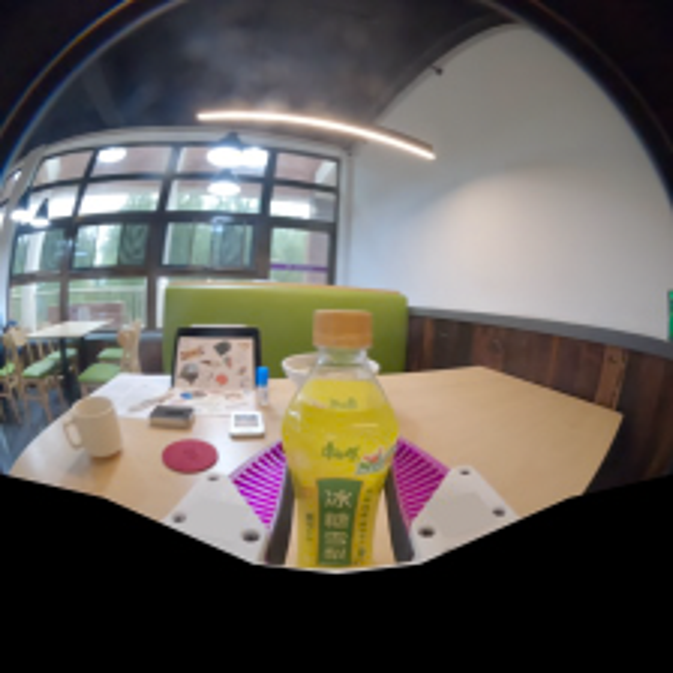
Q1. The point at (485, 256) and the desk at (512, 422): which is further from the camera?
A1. the point at (485, 256)

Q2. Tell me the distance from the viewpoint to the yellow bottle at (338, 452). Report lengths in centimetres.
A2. about 9.4 cm

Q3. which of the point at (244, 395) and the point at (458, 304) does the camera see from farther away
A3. the point at (458, 304)

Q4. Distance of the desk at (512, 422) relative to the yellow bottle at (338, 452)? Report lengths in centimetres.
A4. about 55.2 cm

